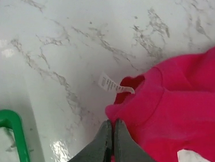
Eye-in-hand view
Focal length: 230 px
The camera is separated from the point at (109, 144) by 103 millimeters.
The camera is separated from the point at (153, 61) by 389 millimeters.
The camera is separated from the point at (90, 88) by 368 millimeters.
The camera is separated from the point at (195, 121) by 334 millimeters.
The camera is separated from the point at (149, 44) by 393 millimeters.
